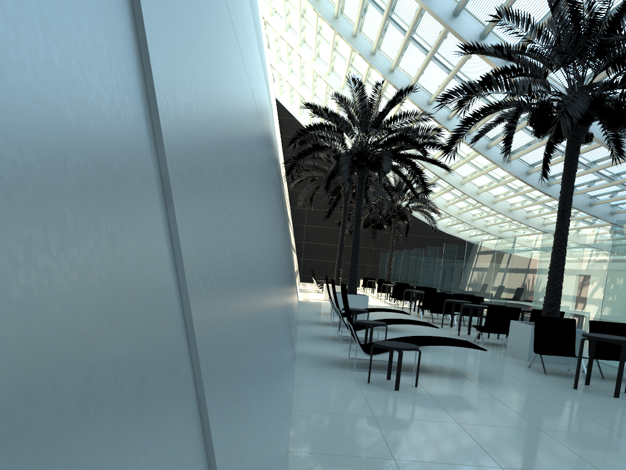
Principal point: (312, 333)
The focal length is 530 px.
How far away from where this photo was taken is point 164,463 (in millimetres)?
1007

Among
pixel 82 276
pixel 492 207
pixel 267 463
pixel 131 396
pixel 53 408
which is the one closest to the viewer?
pixel 53 408

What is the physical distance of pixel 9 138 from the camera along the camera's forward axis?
0.60 m

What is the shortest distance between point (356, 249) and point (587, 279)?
642 cm

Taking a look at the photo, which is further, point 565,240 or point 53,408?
point 565,240

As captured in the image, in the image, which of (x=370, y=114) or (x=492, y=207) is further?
(x=492, y=207)

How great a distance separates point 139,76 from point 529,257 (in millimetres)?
14271

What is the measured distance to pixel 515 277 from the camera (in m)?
14.8

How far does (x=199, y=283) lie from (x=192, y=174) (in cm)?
36

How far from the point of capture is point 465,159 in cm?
2370

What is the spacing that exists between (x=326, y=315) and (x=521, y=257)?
555 centimetres

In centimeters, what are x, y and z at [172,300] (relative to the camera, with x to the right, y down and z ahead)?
(-32, -8, 123)

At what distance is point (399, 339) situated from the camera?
315 inches

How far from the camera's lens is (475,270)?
18.0 metres

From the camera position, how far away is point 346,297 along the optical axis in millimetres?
7207

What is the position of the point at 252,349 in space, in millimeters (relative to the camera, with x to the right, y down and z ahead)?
(-289, 71, 2555)

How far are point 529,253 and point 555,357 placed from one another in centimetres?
523

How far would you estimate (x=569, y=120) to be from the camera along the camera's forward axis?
8070 mm

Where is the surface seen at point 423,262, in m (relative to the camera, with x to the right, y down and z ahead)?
(5.42, -3.52, 26.05)

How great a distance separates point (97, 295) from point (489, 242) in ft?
57.9

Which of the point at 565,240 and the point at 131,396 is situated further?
the point at 565,240

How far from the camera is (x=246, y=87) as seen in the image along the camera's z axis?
4.83 m

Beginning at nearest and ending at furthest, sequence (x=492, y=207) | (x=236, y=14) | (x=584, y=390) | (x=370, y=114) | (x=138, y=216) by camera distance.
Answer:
(x=138, y=216) < (x=236, y=14) < (x=584, y=390) < (x=370, y=114) < (x=492, y=207)
